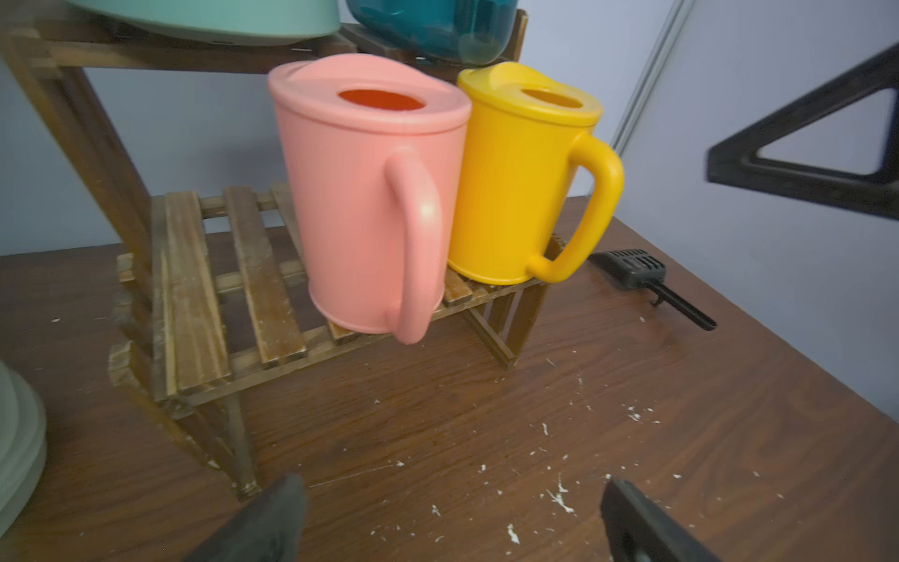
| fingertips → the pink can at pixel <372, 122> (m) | 0.12 |
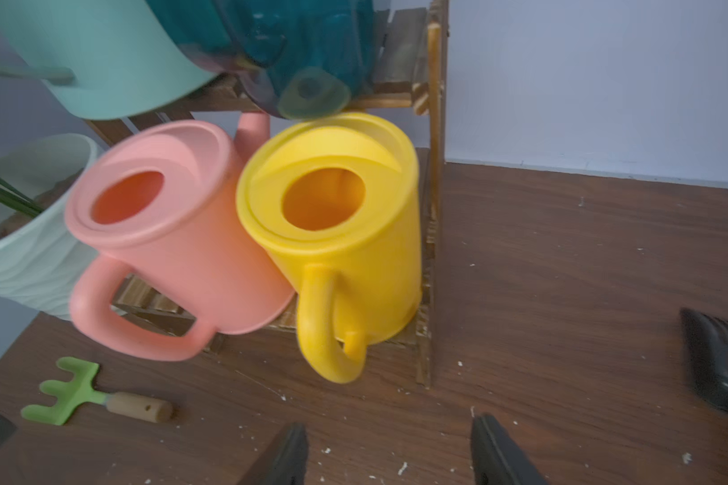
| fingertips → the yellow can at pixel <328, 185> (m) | 0.12 |
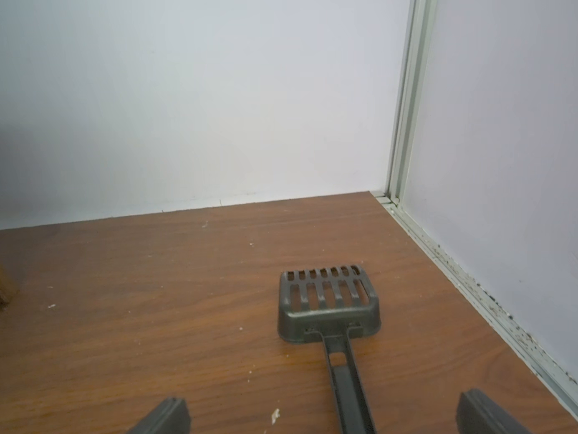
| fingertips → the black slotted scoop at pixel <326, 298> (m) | 0.17 |
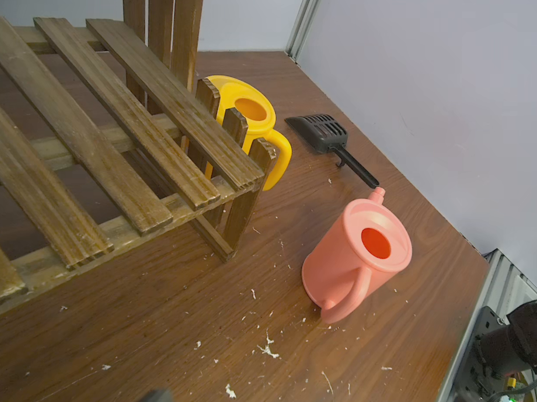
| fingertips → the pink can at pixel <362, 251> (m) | 0.23 |
